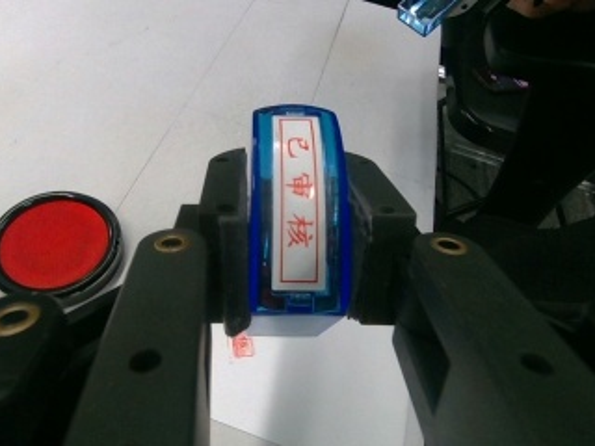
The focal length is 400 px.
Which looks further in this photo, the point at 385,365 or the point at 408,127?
the point at 408,127

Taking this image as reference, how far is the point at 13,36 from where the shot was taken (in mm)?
307

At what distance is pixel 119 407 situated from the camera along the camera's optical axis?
4.5 centimetres

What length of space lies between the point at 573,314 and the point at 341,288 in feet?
0.142

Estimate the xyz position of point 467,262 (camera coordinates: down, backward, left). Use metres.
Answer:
(0.007, -0.078, -0.031)

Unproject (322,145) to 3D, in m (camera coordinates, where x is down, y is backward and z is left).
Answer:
(-0.019, -0.101, -0.006)

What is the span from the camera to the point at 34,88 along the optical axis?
27.9 cm

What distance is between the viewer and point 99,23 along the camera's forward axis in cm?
34.0

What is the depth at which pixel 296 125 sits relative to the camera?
0.339 ft

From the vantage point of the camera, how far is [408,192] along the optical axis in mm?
298

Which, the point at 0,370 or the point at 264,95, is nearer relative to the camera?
the point at 0,370

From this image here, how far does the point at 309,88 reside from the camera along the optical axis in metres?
0.345

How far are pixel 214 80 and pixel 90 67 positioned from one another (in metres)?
0.099

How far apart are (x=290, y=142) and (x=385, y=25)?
396 millimetres

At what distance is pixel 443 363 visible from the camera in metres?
0.076

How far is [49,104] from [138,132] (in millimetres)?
70

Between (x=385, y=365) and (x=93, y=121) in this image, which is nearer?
(x=385, y=365)
